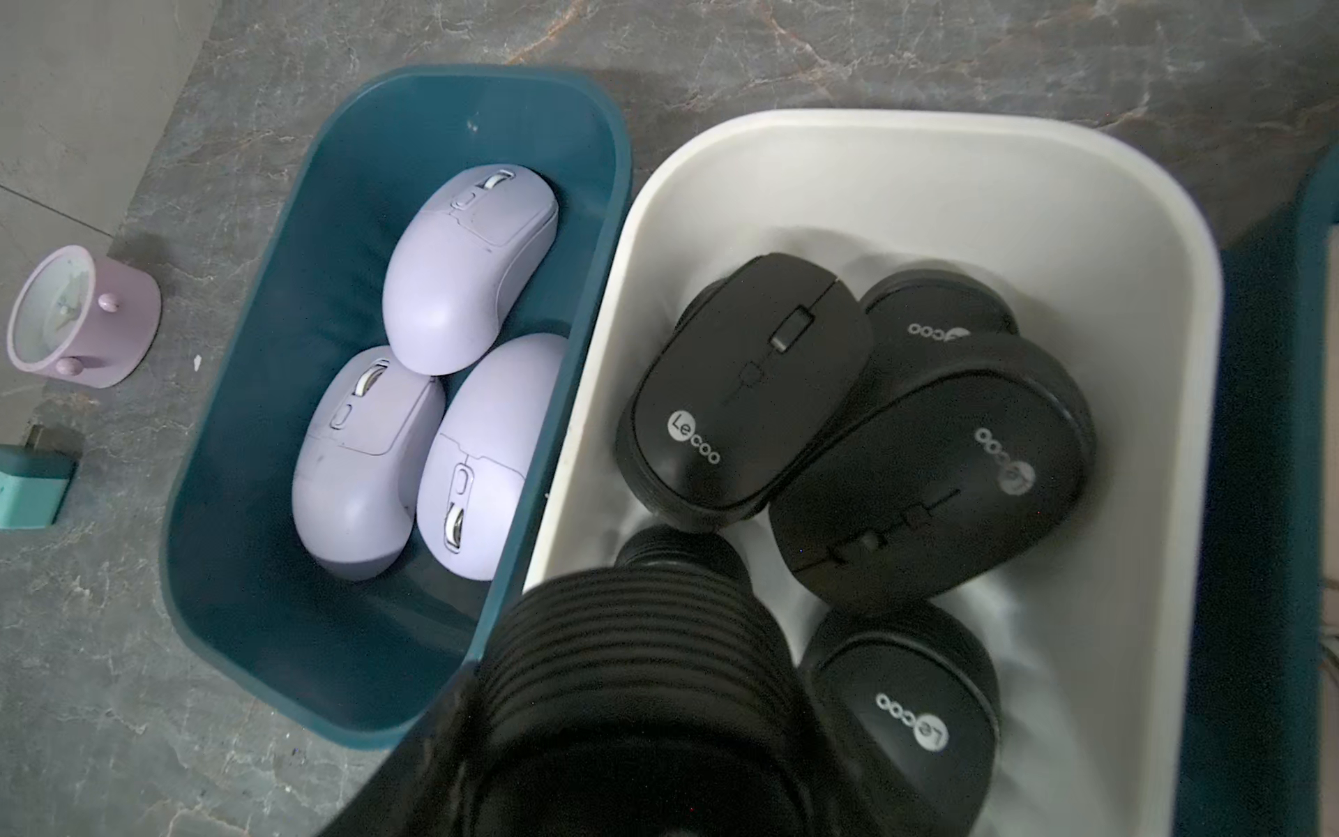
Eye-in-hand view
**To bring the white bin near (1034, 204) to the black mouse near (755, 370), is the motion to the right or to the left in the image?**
left

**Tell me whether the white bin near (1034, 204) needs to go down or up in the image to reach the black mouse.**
down

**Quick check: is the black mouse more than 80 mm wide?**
no

